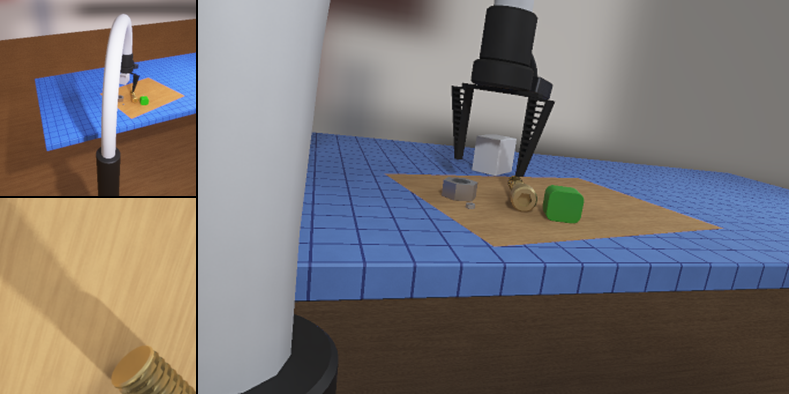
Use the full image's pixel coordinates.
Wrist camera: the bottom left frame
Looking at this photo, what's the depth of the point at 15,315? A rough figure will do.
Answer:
approx. 5 inches
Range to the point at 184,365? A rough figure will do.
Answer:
approx. 6 inches
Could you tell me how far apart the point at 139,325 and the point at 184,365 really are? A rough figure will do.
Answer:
approx. 1 inch
